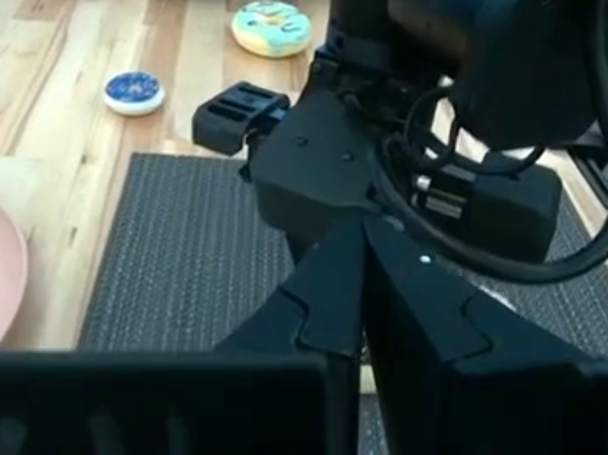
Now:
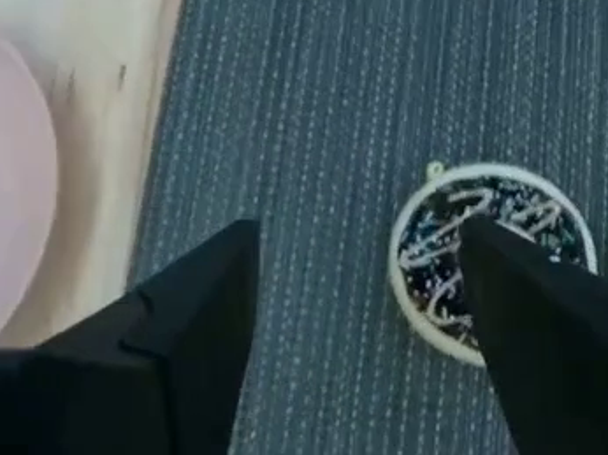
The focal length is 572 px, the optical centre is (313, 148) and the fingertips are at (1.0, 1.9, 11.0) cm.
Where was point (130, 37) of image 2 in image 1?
[81, 212]
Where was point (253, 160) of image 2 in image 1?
[179, 280]
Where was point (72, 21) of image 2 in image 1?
[36, 203]
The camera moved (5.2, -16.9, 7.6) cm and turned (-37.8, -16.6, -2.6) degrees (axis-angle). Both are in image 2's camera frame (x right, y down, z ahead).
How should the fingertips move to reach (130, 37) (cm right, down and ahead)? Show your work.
Same point in image 1: (81, 212)
Lens distortion: small
Corrected for the turn = (81, 212) rotated by (37.8, 16.6, 2.6) degrees = (249, -202)
Disparity in y = -202 - 37 = -239 px
Pixels from centre = -202 - 148 = -350 px
Depth = (focal length × move down - pixels from centre × move ahead) / disparity = (572 × (-16.9) - (-350) × 7.6) / (-239) = (-9666.8 - (-2660)) / (-239) = -7006.8 / (-239) = 29.3 cm
Right of the camera = (x - centre x) × depth / focal length = (130 - 313) × 29.3 / 572 = -9.4 cm
Down from the camera = (y - centre y) × depth / focal length = (37 - 148) × 29.3 / 572 = -5.7 cm
From the fingertips = (right, down, depth) - fingertips = (-9.4, -5.7, 29.3) - (1.0, 1.9, 11.0) = (-10.4, -7.6, 18.3) cm
Is that point where the fingertips would close? no
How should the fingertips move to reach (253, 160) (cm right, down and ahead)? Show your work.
Same point in image 1: (179, 280)
Lens distortion: small
Corrected for the turn = (179, 280) rotated by (37.8, 16.6, 2.6) degrees = (353, -120)
Disparity in y = -120 - 160 = -280 px
Pixels from centre = -120 - 148 = -268 px
Depth = (focal length × move down - pixels from centre × move ahead) / disparity = (572 × (-16.9) - (-268) × 7.6) / (-280) = (-9666.8 - (-2036.8)) / (-280) = -7630 / (-280) = 27.2 cm
Right of the camera = (x - centre x) × depth / focal length = (253 - 313) × 27.2 / 572 = -2.9 cm
Down from the camera = (y - centre y) × depth / focal length = (160 - 148) × 27.2 / 572 = 0.6 cm
From the fingertips = (right, down, depth) - fingertips = (-2.9, 0.6, 27.2) - (1.0, 1.9, 11.0) = (-3.9, -1.3, 16.2) cm
Is that point where the fingertips would close? no
